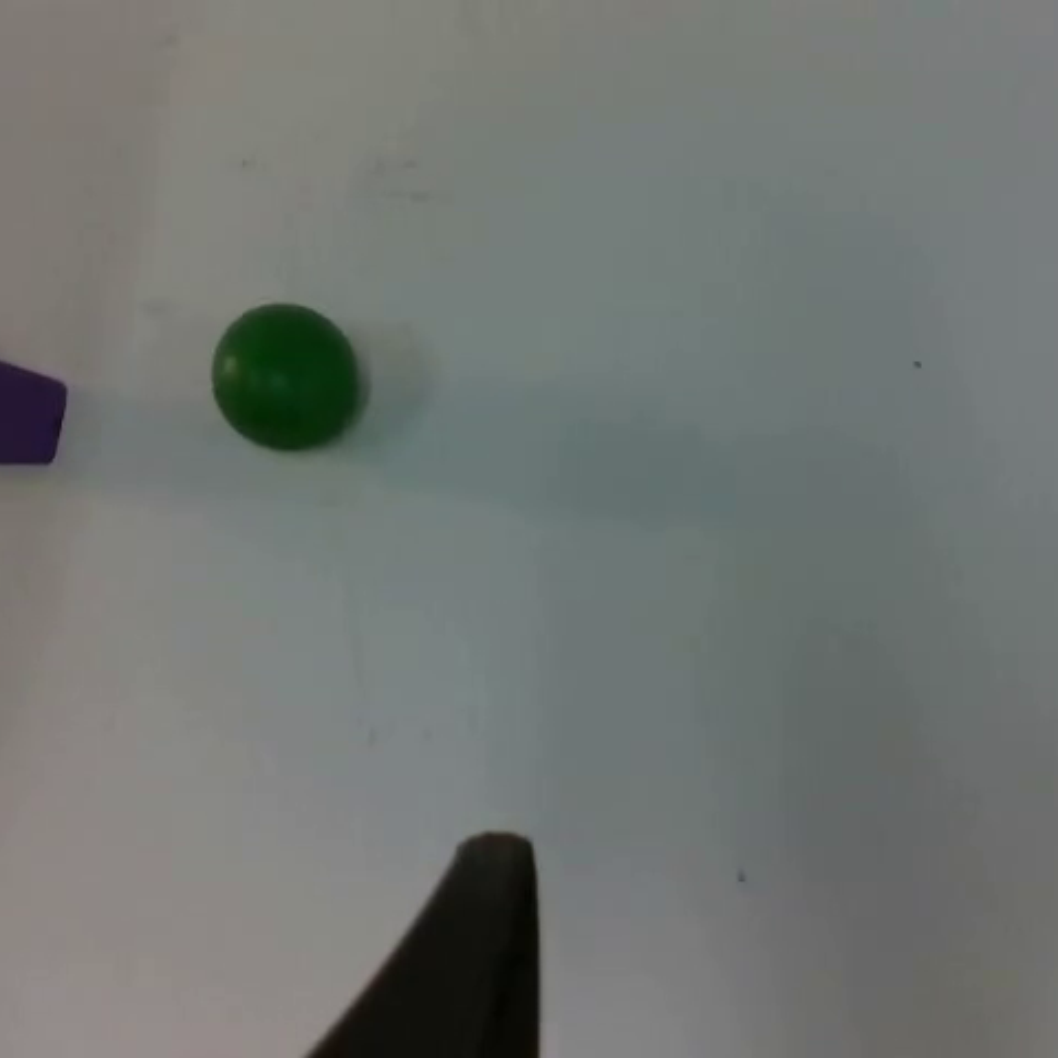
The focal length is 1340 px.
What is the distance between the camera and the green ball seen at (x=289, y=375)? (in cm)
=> about 39.8 centimetres
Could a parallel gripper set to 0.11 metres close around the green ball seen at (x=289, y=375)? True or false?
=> true
